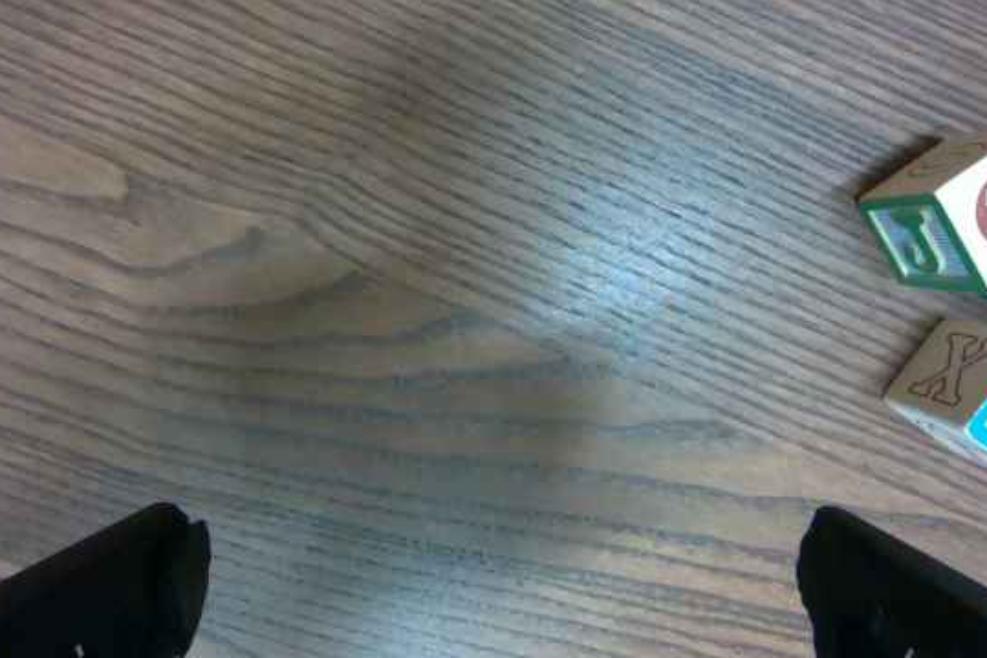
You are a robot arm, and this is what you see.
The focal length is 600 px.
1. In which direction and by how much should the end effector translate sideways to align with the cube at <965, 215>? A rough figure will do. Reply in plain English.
4 inches right, roughly.
